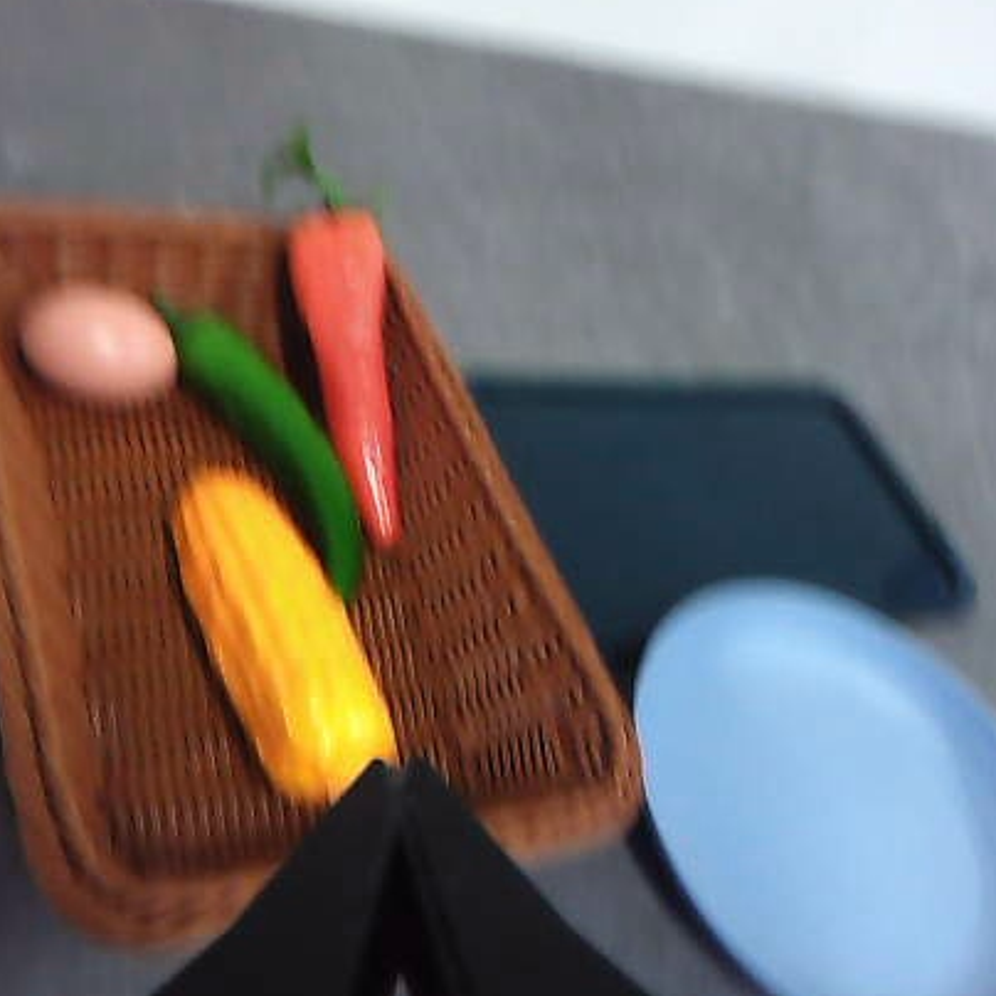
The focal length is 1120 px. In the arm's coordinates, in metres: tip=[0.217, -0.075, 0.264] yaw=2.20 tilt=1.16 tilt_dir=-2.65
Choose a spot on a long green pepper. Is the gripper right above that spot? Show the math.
Long green pepper: pixel (225, 366)
Going straight down, the gripper lands: below the picture
Error right in the picture ≈ -0.017 m
Error up in the picture ≈ 0.297 m
Picture right, in the arm's axes = (cos(yaw), sin(yaw)) = (cos(2.20), sin(2.20)) = (-0.589, 0.808)
Picture up, in the arm's axes = (-sin(yaw), cos(yaw)) = (-0.808, -0.589)
Move = error right × picture right + error up × picture up = -0.017 × (-0.589, 0.808) + 0.297 × (-0.808, -0.589) = (-0.230, -0.189) m
New position = tip + move = (0.217, -0.075) + (-0.230, -0.189) = (-0.013, -0.264) m
Length of the move = √((-0.230)² + (-0.189)²) = 0.298 m
Lined up (within 0.02 m)? 0.298 ≥ 0.02, so no
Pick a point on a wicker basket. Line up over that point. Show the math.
Wicker basket: pixel (154, 827)
Going straight down, the gripper lands: below the picture
Error right in the picture ≈ -0.011 m
Error up in the picture ≈ 0.116 m
Picture right, in the arm's axes = (cos(yaw), sin(yaw)) = (cos(2.20), sin(2.20)) = (-0.589, 0.808)
Picture up, in the arm's axes = (-sin(yaw), cos(yaw)) = (-0.808, -0.589)
Move = error right × picture right + error up × picture up = -0.011 × (-0.589, 0.808) + 0.116 × (-0.808, -0.589) = (-0.087, -0.077) m
New position = tip + move = (0.217, -0.075) + (-0.087, -0.077) = (0.130, -0.152) m
Length of the move = √((-0.087)² + (-0.077)²) = 0.116 m
Lined up to begin with (within 0.02 m)? 0.116 ≥ 0.02, so no
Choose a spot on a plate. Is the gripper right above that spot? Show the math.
Plate: pixel (861, 829)
Going straight down, the gripper lands: below the picture
Error right in the picture ≈ 0.278 m
Error up in the picture ≈ 0.171 m
Picture right, in the arm's axes = (cos(yaw), sin(yaw)) = (cos(2.20), sin(2.20)) = (-0.589, 0.808)
Picture up, in the arm's axes = (-sin(yaw), cos(yaw)) = (-0.808, -0.589)
Move = error right × picture right + error up × picture up = 0.278 × (-0.589, 0.808) + 0.171 × (-0.808, -0.589) = (-0.302, 0.124) m
New position = tip + move = (0.217, -0.075) + (-0.302, 0.124) = (-0.085, 0.049) m
Length of the move = √((-0.302)² + 0.124²) = 0.326 m
Lined up (within 0.02 m)? 0.326 ≥ 0.02, so no
